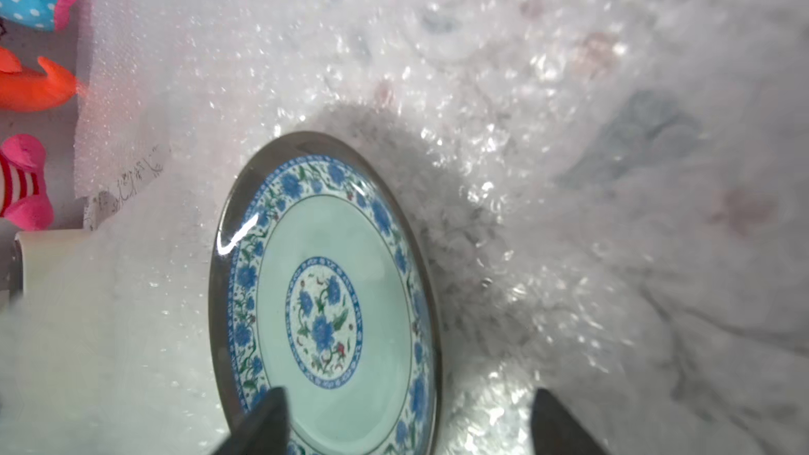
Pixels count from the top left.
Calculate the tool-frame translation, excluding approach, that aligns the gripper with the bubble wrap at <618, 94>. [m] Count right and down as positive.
[0.055, -0.073]
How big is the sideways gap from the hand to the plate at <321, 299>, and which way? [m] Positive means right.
-0.042
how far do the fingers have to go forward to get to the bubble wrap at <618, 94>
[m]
0.034
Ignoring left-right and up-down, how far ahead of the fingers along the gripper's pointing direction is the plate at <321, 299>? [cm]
6.5
